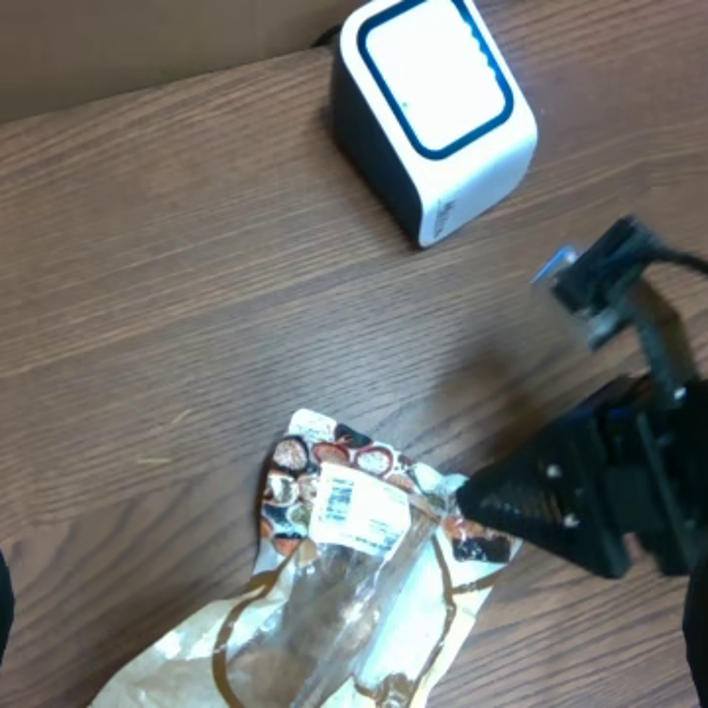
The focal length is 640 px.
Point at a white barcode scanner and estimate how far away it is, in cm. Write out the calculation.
Location: (435, 124)
Opposite edges: (349, 154), (504, 61)
Apparent size = √((504 − 349)² + (154 − 61)²) = 181 px
True size ≈ 10.5 cm
Distance from the camera = focal length × true size / apparent size = 640 × 10.5 / 181 = 37.1 cm
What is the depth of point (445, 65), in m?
0.35
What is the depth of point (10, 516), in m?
0.34
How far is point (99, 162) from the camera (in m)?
0.40
